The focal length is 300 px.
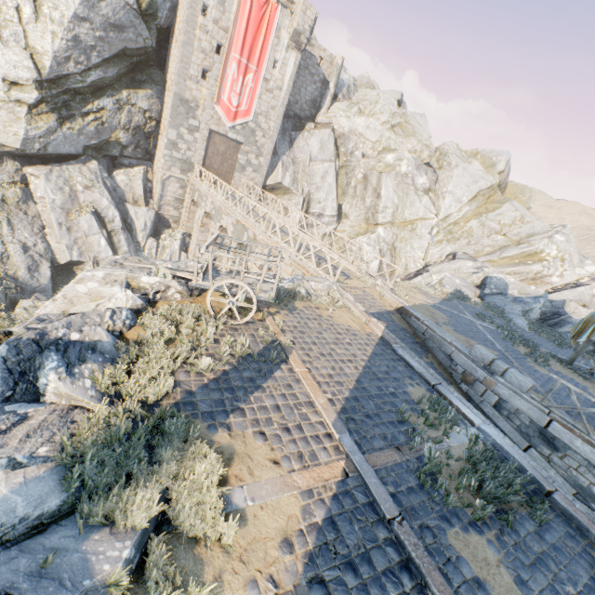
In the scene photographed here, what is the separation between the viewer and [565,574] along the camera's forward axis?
4.59 m

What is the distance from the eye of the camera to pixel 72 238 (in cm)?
1975

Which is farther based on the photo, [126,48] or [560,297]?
[560,297]

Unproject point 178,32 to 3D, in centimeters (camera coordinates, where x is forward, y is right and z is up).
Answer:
(2023, -806, 1805)

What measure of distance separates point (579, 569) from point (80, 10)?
2876 cm

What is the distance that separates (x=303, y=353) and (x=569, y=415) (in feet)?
31.1

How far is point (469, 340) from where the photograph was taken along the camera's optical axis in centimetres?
1303

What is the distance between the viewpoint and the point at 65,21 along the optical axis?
16.3 m

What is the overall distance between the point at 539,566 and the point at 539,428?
6.21 m

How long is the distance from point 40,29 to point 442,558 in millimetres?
26888

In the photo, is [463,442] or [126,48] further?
[126,48]

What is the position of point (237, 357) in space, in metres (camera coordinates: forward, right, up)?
(6.41, -1.29, -1.29)

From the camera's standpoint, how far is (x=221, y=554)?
3299 mm

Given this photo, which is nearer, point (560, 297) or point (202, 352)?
point (202, 352)

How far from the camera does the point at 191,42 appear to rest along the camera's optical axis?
65.9ft

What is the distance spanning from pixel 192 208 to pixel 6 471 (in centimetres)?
2493

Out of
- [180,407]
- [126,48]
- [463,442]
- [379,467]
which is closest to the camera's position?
[180,407]

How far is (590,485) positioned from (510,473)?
5.09 m

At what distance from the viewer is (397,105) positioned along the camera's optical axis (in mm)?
36344

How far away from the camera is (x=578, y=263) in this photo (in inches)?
938

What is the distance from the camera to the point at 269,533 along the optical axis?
3.65m

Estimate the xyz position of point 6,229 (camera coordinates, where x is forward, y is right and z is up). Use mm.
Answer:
(17672, -17313, 4059)

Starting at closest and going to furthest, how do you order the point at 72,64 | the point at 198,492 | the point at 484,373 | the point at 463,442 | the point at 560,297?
the point at 198,492
the point at 463,442
the point at 484,373
the point at 72,64
the point at 560,297
